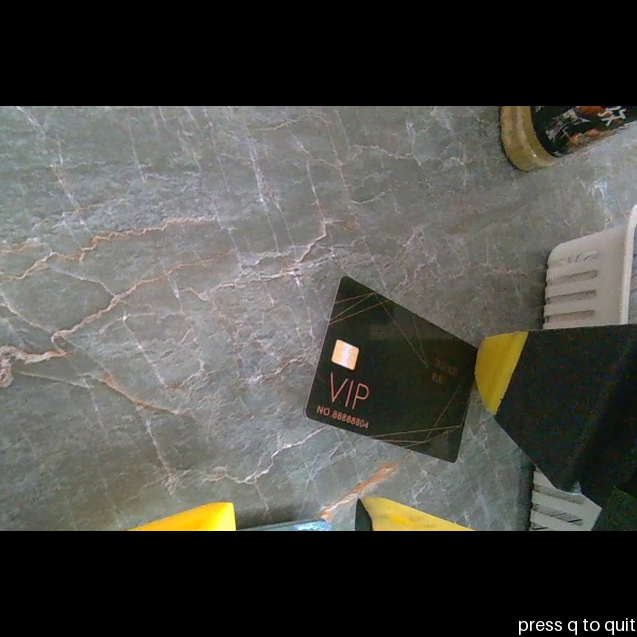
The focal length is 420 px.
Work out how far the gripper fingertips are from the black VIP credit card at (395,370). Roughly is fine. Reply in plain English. The straight-line distance between the gripper tips and the black VIP credit card at (395,370) is 9 cm.
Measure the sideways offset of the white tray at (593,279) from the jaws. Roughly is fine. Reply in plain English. Measured sideways from the fingers, the position of the white tray at (593,279) is 14 cm right.
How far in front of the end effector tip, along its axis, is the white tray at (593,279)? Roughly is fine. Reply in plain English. To be level with the white tray at (593,279), the gripper must still advance 13 cm.
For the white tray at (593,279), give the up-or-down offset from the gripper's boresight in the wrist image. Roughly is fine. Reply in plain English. In the tool frame, the up-or-down offset from the tool line to the white tray at (593,279) is 2 cm up.
